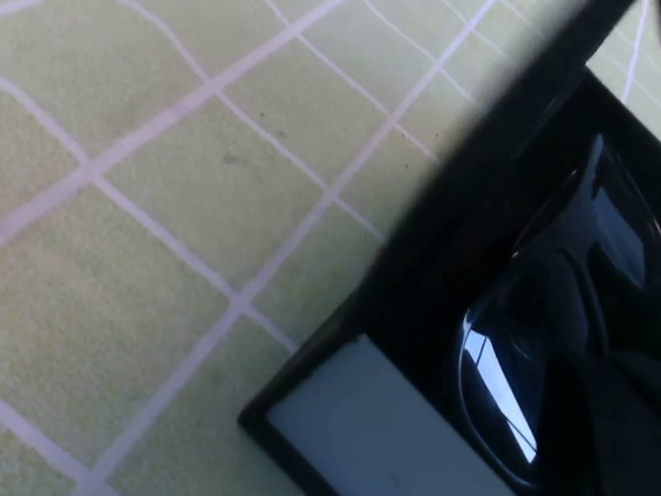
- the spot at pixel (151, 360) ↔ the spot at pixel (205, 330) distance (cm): 1.3
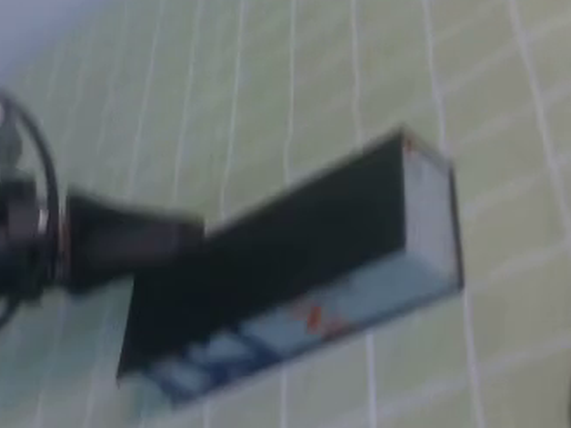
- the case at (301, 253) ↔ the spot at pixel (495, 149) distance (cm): 9.6
